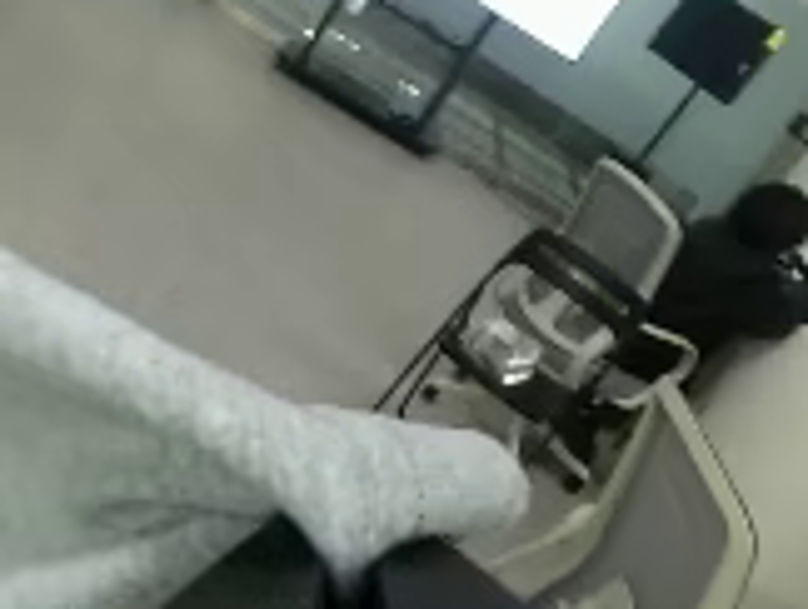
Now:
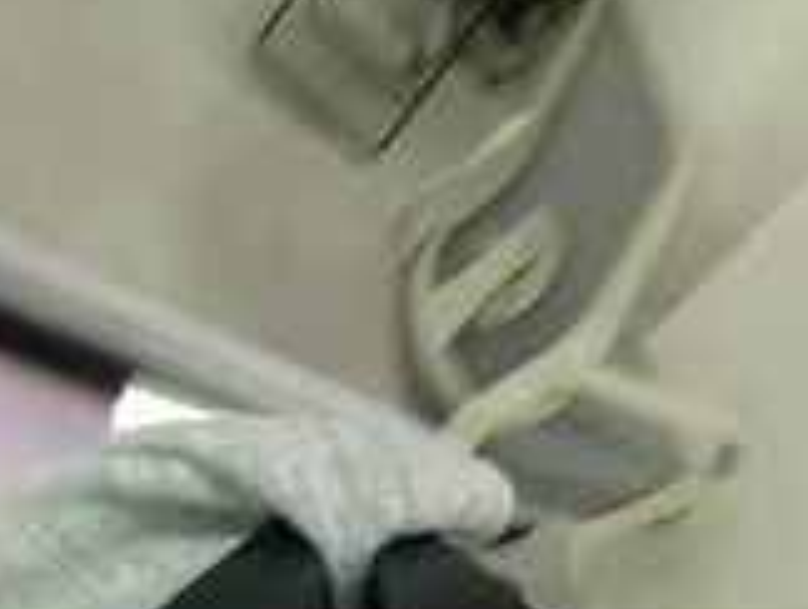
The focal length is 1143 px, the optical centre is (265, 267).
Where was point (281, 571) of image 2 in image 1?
on the gripper
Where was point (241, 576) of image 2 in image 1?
on the gripper
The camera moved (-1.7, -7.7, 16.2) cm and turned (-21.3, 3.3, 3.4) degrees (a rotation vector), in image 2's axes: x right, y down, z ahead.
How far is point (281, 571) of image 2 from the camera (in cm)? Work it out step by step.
In image 1: it moves with the camera, so can't triangulate
Depth ≈ 12.8 cm
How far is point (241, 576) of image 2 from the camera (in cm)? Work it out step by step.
In image 1: it moves with the camera, so can't triangulate
Depth ≈ 12.4 cm
